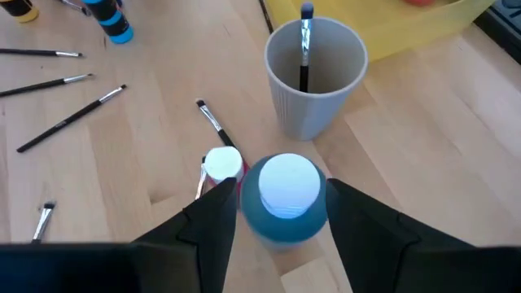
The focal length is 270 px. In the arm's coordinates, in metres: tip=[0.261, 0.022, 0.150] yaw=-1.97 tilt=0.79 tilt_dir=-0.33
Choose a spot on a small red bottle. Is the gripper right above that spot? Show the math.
Small red bottle: at (223, 163)
Where the gripper would land: (284, 194)
Error right in the image ≈ -0.041 m
Error up in the image ≈ 0.037 m
Image right, in the arm's axes = (cos(yaw), sin(yaw)) = (cos(-1.97), sin(-1.97)) = (-0.389, -0.921)
Image up, in the arm's axes = (-sin(yaw), cos(yaw)) = (0.921, -0.389)
Move = error right * image right + error up * image up = -0.041 * (-0.389, -0.921) + 0.037 * (0.921, -0.389) = (0.050, 0.023) m
New position = tip + move = (0.261, 0.022) + (0.050, 0.023) = (0.311, 0.045) m
Length of the move = sqrt(0.050^2 + 0.023^2) = 0.055 m
Lined up (within 0.02 m)? 0.055 >= 0.02, so no
